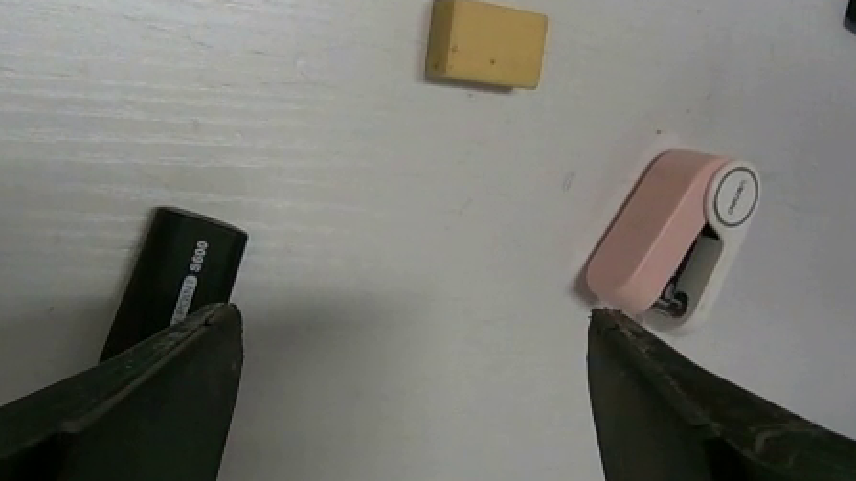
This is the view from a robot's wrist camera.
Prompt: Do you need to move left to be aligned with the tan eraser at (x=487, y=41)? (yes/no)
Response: no

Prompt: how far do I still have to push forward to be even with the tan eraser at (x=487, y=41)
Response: Roughly 9.6 centimeters.

